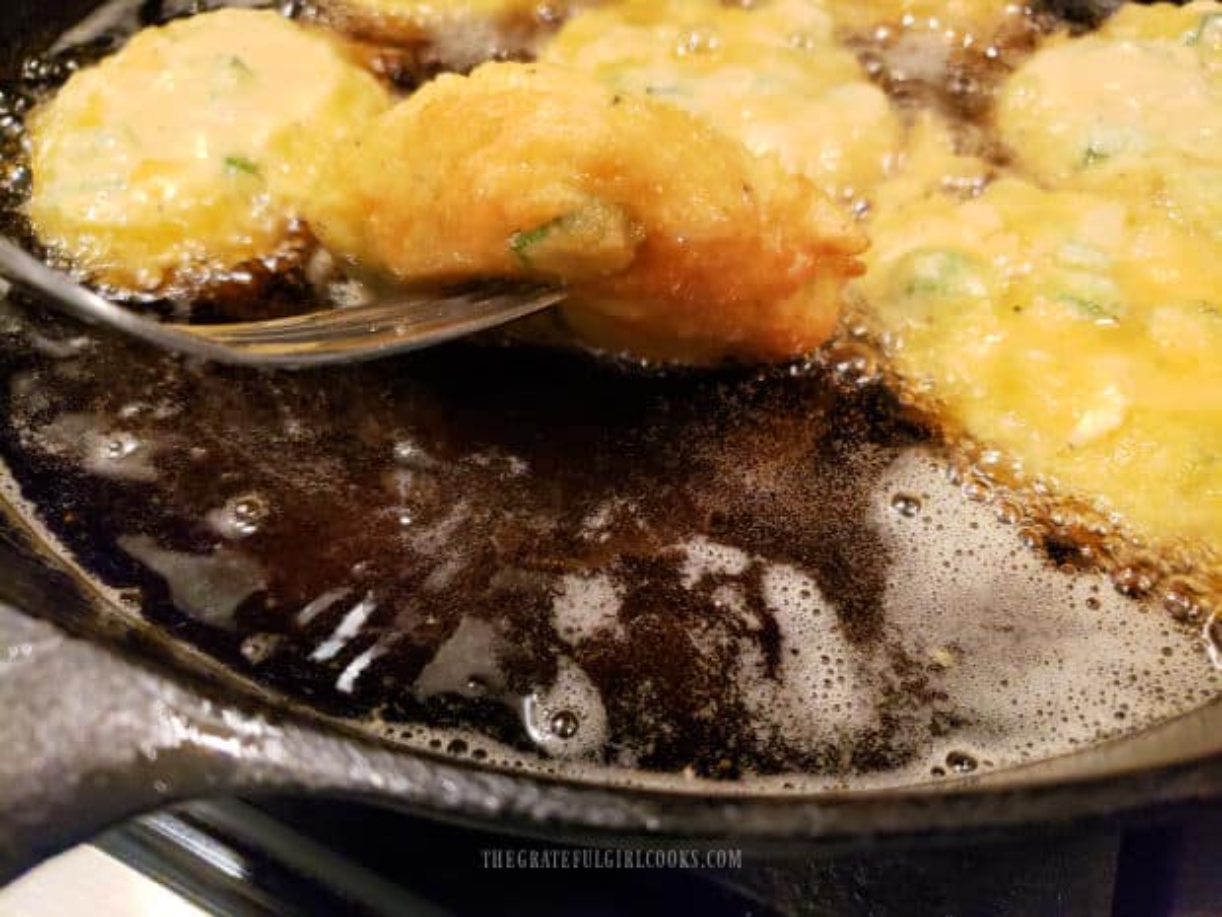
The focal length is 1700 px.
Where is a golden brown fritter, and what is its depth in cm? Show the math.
Pixel: (596, 213)
Endpoints: (347, 154), (848, 277)
Size in the image = √((848 − 347)² + (277 − 154)²) = 516 px
Real size ≈ 7.0 cm
Distance = focal length × real size / size in the image = 1700 × 7.0 / 516 = 23.1 cm
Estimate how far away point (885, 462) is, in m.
0.239
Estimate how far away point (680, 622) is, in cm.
22.0
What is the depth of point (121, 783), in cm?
18.4
